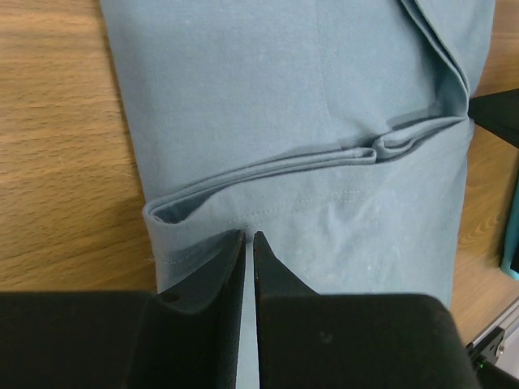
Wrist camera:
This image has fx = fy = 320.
- How far must the jaws travel forward to reach the level of the cloth at pixel (306, 121) (cm)? No need to be exact. Number only.
= 5
- aligned with the cloth at pixel (306, 121) within 2.8 cm? Answer yes or no.
= no
